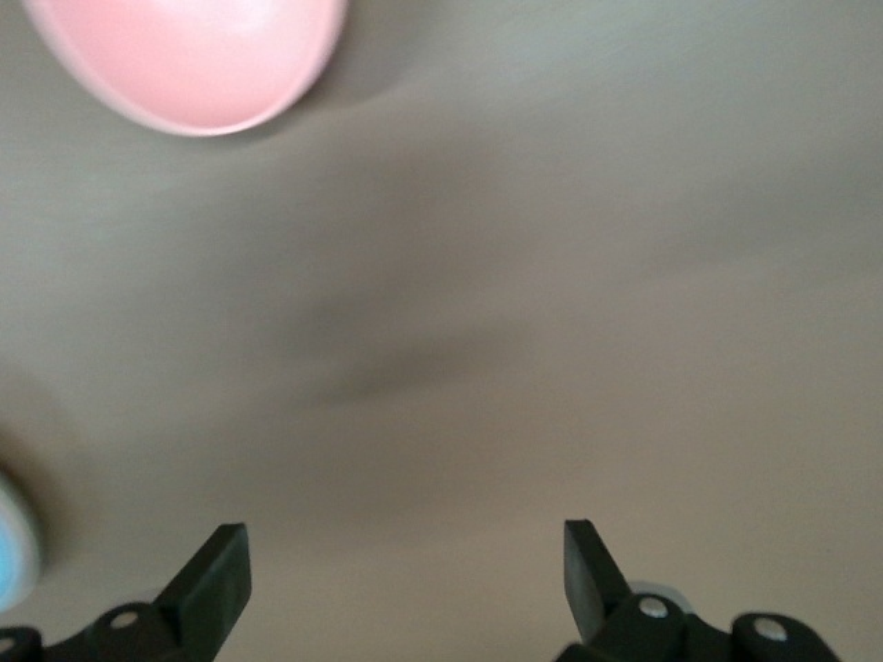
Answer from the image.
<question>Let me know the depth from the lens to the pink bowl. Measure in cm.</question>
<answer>27 centimetres</answer>
